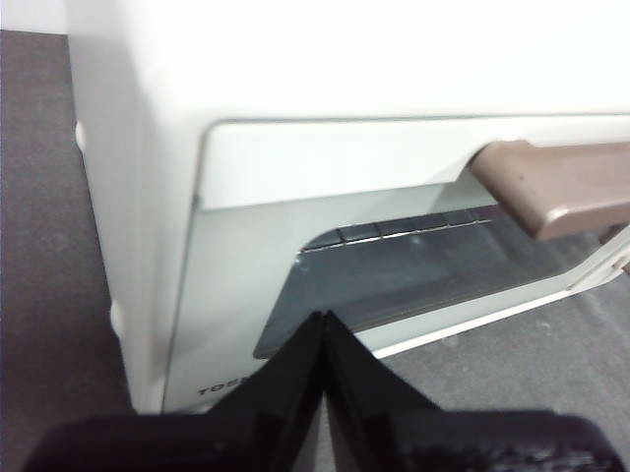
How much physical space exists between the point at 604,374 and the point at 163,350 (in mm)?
359

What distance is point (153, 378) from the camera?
0.151 metres

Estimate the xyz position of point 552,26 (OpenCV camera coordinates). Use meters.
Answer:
(0.069, -0.064, 0.136)

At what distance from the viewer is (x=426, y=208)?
0.144 meters

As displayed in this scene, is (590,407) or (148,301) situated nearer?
(148,301)

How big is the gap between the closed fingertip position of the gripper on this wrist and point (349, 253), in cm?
19.7

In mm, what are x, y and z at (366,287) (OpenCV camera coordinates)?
(30, 35, 302)

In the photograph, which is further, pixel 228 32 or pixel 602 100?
pixel 602 100

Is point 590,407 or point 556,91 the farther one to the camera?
point 590,407

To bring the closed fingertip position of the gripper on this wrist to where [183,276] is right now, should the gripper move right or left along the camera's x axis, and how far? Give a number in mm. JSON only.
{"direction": "left", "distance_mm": 36}

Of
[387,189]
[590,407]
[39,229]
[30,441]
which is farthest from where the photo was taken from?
[590,407]

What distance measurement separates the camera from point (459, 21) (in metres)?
0.115

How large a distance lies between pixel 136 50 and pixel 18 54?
15.94 inches

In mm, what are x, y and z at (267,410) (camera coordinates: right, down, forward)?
(-10, 31, 79)

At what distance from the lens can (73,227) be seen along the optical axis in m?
0.300

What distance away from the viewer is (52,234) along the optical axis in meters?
0.293

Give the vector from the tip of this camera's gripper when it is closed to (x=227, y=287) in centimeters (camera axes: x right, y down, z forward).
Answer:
(-2.8, -1.5, 0.5)

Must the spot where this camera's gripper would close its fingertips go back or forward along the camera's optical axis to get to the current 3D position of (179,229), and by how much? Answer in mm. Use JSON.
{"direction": "back", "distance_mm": 24}

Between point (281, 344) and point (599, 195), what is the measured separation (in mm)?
140

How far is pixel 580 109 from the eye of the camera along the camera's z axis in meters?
0.132

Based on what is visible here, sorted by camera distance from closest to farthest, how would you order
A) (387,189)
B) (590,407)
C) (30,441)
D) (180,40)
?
(180,40)
(387,189)
(30,441)
(590,407)

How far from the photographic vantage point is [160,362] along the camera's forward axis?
0.144 m

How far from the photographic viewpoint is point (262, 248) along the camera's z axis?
0.121 meters

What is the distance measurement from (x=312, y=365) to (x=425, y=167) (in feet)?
0.195

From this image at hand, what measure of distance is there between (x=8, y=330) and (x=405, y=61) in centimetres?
25.8

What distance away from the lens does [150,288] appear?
0.117m
